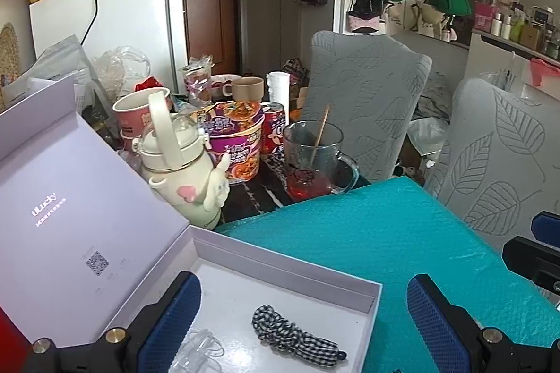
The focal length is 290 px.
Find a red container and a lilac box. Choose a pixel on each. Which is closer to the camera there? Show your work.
Red container: pixel (272, 140), depth ≈ 54.3 cm
Lilac box: pixel (64, 234), depth ≈ 21.4 cm
Depths: 21.4 < 54.3
Closer: lilac box
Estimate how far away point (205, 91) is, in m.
0.696
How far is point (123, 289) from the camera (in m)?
0.230
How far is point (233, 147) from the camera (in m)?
0.429
